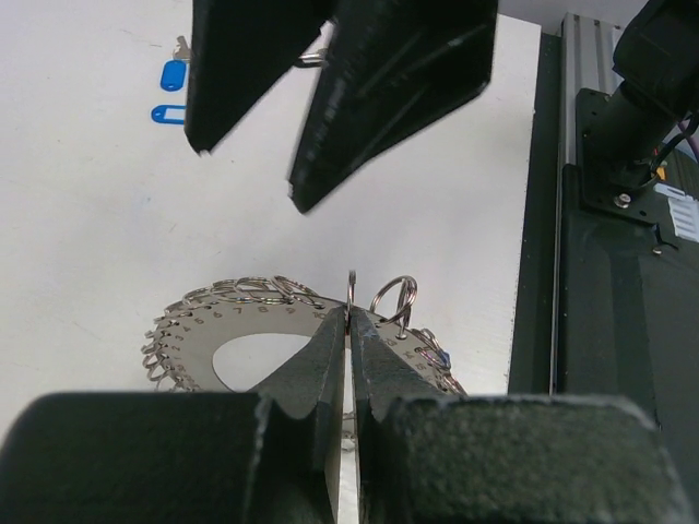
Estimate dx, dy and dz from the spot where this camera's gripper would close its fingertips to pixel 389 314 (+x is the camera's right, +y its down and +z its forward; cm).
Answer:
(2.8, 1.6, 15.6)

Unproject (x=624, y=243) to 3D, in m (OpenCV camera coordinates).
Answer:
(0.235, -0.022, 0.367)

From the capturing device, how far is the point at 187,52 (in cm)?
45.3

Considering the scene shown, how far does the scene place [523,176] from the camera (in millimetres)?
407

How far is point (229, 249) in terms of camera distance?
0.32 meters

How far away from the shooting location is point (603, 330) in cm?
31.6

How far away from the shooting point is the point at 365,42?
4.27 inches

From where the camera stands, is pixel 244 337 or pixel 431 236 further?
pixel 431 236

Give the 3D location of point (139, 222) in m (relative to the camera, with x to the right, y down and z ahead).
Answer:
(-0.162, -0.036, 0.324)

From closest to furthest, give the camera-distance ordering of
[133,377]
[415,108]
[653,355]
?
1. [415,108]
2. [133,377]
3. [653,355]

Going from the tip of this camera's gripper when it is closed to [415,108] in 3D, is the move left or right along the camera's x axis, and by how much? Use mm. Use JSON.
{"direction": "right", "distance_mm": 23}

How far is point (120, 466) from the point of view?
0.100ft

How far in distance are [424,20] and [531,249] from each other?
276 millimetres

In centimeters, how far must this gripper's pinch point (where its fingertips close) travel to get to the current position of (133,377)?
17.9

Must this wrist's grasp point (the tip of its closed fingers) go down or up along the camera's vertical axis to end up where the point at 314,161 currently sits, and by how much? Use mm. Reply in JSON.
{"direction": "up", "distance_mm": 48}

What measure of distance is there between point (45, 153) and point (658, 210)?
0.54 metres

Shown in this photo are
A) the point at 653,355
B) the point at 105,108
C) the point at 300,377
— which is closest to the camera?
the point at 300,377

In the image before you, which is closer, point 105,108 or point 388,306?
point 388,306

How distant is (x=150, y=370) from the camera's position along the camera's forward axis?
245 mm

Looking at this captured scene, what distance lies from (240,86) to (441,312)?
0.21 meters

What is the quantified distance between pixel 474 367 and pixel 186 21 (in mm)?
487

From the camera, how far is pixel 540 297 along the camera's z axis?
0.33m

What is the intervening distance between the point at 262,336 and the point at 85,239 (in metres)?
0.15

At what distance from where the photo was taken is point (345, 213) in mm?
354

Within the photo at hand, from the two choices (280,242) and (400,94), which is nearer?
(400,94)

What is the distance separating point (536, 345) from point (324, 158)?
24.9 centimetres

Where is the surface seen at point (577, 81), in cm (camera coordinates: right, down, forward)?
(27.1, -22.6, 51.0)
